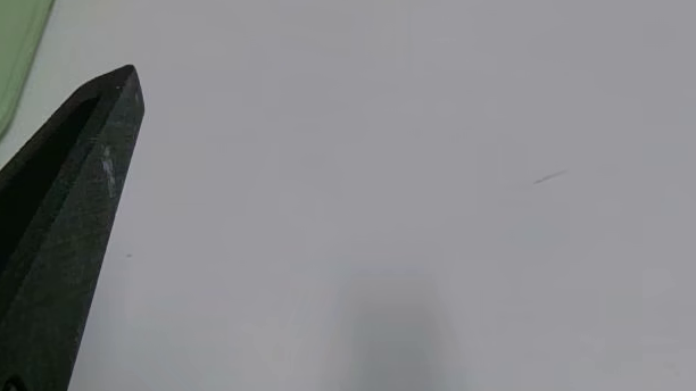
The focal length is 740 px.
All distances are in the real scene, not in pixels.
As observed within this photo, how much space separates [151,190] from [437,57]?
0.441ft

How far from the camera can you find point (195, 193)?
0.260m

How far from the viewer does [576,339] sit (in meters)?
0.245

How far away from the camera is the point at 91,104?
0.107 metres

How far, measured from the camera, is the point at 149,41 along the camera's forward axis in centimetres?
30.1

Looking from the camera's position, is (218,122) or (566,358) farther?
(218,122)

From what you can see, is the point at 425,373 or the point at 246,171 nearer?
the point at 425,373

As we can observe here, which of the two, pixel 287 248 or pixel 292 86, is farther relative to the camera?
pixel 292 86

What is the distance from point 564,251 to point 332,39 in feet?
0.429

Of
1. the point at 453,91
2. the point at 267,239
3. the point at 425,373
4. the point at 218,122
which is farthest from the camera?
the point at 453,91

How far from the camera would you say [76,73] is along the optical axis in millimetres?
286

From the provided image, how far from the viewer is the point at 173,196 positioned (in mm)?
259

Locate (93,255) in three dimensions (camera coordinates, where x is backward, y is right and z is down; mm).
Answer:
(-101, -34, 8)

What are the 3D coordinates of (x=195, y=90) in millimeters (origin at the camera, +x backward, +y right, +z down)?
(-288, -60, -42)

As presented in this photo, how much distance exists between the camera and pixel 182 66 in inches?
11.61

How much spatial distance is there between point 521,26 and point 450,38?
0.036 metres

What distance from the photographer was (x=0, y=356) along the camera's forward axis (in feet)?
0.242

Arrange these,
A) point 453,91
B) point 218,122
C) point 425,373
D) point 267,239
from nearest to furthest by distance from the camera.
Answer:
point 425,373
point 267,239
point 218,122
point 453,91

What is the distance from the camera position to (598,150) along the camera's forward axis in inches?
11.58

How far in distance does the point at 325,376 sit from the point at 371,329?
2.2 cm

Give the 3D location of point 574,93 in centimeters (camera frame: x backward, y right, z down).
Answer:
(-31.2, 9.7, -4.4)

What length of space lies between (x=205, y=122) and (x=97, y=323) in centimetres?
8.6

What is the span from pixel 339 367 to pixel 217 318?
40 mm
